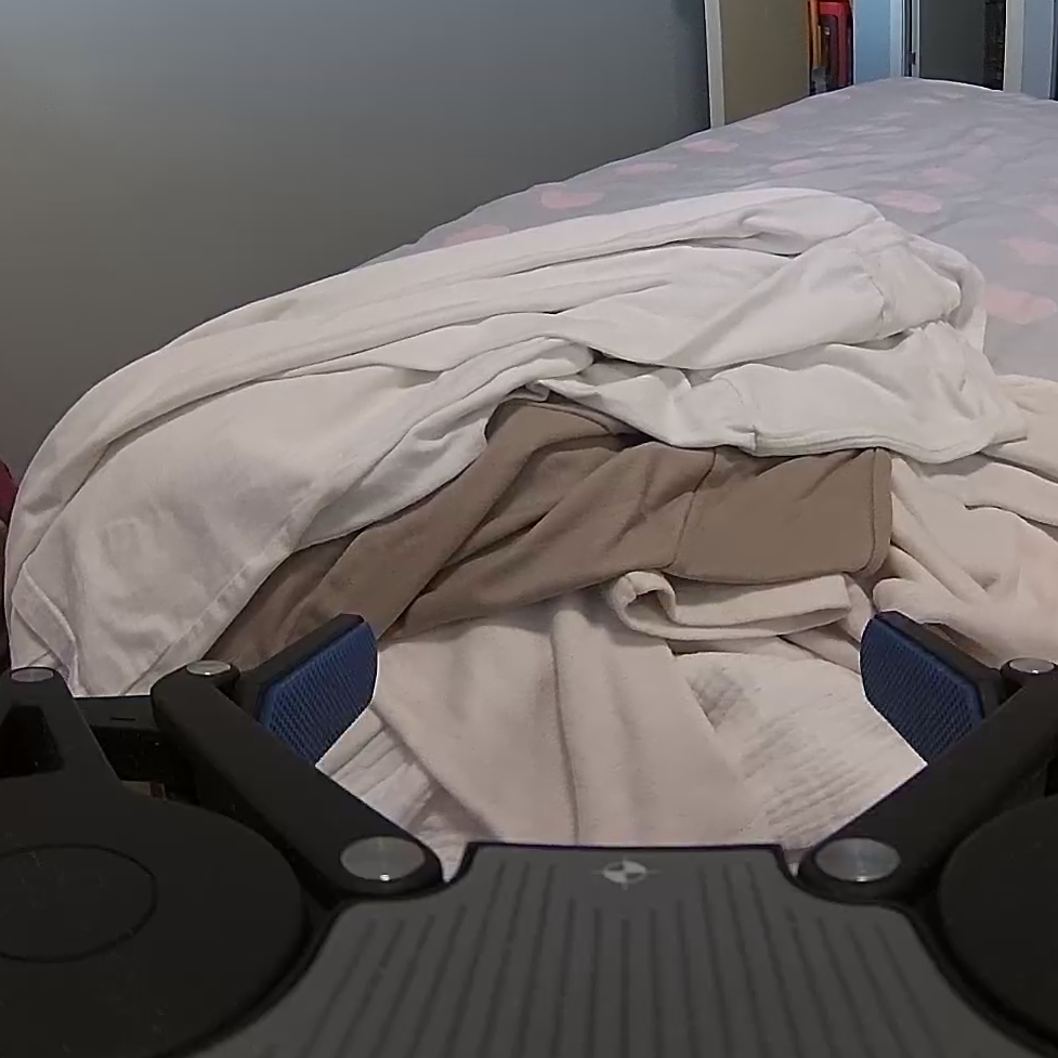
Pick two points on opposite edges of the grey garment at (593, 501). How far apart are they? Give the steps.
True size: about 22.9 cm
Edge pixels: (329, 541), (890, 458)
Size in pixels = sqrt((890 - 329)^2 + (541 - 458)^2) = 567 px
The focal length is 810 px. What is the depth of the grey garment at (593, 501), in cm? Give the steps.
Depth = focal length * true size / size in pixels = 810 * 22.9 / 567 = 32.7 cm
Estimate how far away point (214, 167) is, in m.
1.32
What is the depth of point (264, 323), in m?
0.39
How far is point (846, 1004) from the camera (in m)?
0.04
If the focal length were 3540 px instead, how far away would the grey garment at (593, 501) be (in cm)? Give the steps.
Depth = focal length * true size / size in pixels = 3540 * 22.9 / 567 = 143.0 cm
